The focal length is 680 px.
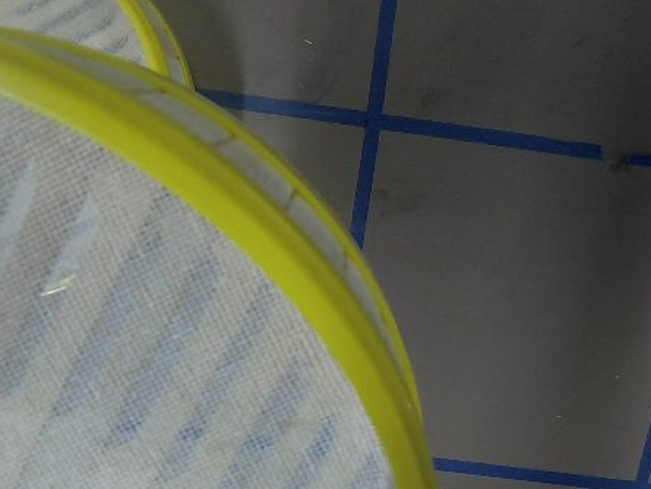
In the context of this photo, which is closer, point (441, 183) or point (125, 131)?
point (125, 131)

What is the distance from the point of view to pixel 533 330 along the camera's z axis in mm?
462

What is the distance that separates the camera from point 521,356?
1.529 feet

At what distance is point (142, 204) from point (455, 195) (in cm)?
33.6

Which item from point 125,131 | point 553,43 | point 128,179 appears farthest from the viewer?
point 553,43

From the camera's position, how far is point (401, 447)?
117 mm

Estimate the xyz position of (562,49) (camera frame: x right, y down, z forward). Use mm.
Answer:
(150, -124, 426)

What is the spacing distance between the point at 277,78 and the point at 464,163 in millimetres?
132

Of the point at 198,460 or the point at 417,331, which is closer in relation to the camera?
the point at 198,460

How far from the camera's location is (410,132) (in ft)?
1.449

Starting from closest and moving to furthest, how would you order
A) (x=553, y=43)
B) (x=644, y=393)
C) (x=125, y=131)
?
(x=125, y=131) → (x=553, y=43) → (x=644, y=393)

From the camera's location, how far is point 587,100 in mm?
430

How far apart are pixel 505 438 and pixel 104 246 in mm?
407

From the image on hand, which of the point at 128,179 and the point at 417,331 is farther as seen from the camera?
the point at 417,331

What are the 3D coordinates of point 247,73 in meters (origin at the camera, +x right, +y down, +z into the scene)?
(-0.049, -0.108, 0.441)

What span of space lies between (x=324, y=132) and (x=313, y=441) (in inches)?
12.58

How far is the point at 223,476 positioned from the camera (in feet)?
0.501

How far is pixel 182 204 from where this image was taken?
0.134 metres

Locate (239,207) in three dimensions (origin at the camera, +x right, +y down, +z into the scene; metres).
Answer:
(-0.013, -0.006, 0.106)

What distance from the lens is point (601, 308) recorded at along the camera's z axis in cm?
45.5

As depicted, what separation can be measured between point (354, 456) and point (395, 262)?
317 mm

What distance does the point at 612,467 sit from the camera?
47.8cm
